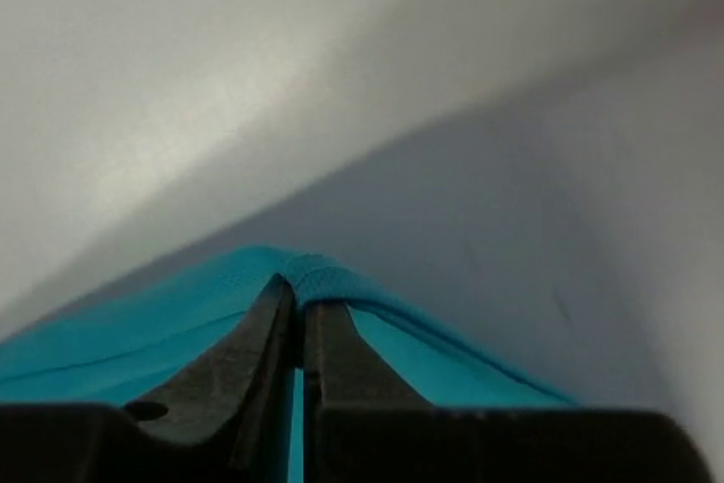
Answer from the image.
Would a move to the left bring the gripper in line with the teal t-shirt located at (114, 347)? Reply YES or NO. YES.
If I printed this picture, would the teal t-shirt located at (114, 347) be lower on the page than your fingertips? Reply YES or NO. YES.
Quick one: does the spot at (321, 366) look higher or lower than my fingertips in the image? Lower.
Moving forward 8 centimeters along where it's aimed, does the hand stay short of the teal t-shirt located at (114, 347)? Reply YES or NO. NO.
